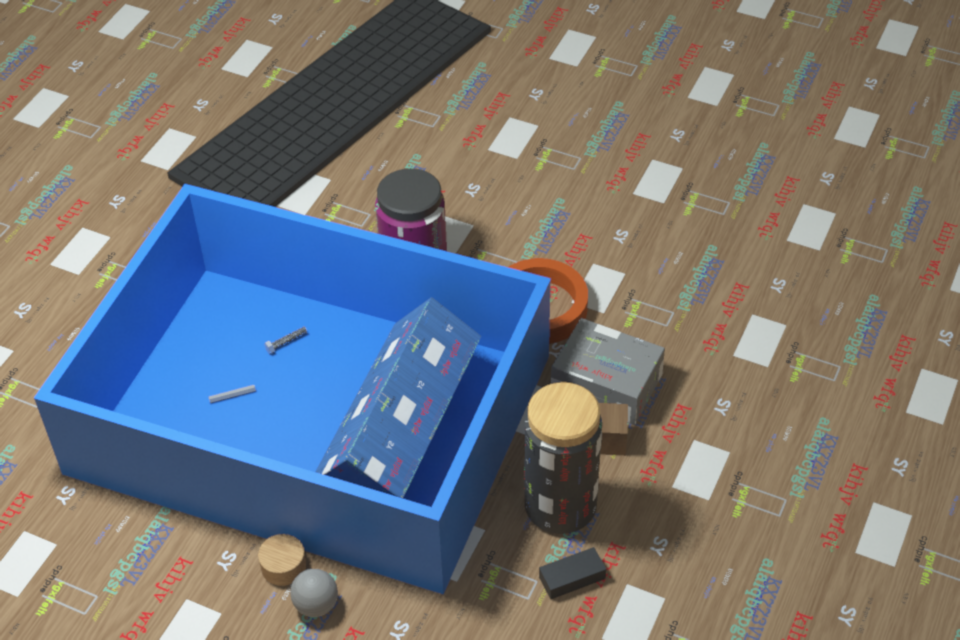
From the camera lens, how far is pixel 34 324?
1.667 m

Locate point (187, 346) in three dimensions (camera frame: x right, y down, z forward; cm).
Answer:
(-30.5, 2.8, 164.0)

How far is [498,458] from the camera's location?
1.518m

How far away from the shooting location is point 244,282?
5.572 feet

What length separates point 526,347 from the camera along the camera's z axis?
1510 mm

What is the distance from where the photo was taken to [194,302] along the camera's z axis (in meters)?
1.680

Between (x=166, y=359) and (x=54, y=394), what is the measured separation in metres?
0.193

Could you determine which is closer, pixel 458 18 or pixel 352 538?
pixel 352 538

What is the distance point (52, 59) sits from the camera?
6.419ft

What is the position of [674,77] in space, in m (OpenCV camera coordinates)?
(0.236, -0.295, 1.914)

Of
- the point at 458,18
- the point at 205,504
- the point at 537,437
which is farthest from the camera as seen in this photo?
the point at 458,18

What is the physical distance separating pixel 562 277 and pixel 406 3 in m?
0.508

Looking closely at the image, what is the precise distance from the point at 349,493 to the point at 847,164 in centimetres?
76.6

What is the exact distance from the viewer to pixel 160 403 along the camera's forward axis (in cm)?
159.0

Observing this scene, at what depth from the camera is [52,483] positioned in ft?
5.023

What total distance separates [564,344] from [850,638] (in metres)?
0.424

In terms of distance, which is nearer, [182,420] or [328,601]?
[328,601]

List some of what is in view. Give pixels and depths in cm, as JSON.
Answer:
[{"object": "cube", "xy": [614, 428], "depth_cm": 151.9}, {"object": "bolt", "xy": [284, 340], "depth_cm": 163.2}]
